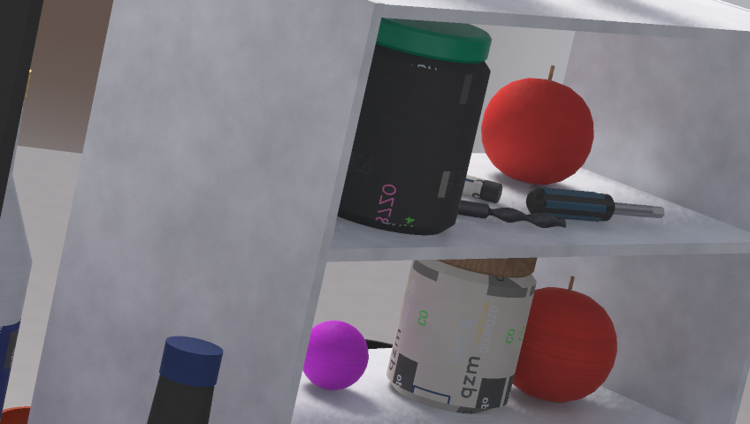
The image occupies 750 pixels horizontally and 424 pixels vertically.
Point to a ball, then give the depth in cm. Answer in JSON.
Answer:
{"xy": [335, 355], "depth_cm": 178.1}

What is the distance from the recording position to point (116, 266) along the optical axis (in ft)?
5.47

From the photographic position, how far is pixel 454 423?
1.79 metres

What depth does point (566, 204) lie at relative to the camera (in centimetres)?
177.4

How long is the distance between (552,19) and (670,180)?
0.31 metres

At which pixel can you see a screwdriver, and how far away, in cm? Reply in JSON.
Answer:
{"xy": [585, 205], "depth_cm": 178.2}

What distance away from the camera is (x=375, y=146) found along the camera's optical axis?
5.340 feet

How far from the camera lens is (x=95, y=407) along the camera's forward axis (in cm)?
168.1

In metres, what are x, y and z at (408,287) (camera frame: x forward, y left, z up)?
(1.827, -0.021, -0.047)

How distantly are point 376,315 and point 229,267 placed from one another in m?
4.22

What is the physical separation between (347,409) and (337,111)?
0.917 ft

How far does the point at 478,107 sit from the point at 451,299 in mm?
188

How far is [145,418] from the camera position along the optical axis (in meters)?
1.65

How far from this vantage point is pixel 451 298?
1.80 m

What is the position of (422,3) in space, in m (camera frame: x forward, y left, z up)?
(1.572, -0.025, 0.112)

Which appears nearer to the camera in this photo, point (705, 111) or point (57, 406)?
point (57, 406)

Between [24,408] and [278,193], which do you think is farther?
[24,408]

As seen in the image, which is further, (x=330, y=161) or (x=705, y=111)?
(x=705, y=111)

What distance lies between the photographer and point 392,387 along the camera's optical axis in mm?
1842
